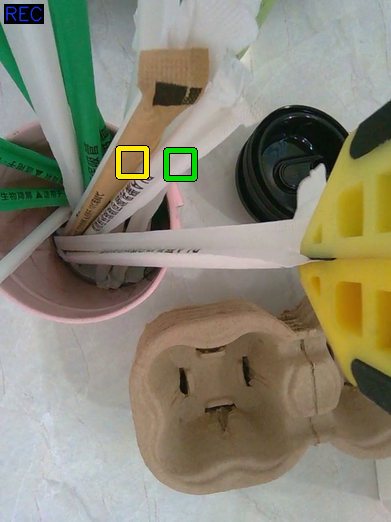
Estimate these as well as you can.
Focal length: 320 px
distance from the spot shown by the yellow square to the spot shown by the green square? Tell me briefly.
Roughly 17 millimeters in a straight line.
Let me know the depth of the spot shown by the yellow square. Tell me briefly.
That's 106 millimeters.
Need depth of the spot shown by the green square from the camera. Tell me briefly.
Close to 101 millimeters.
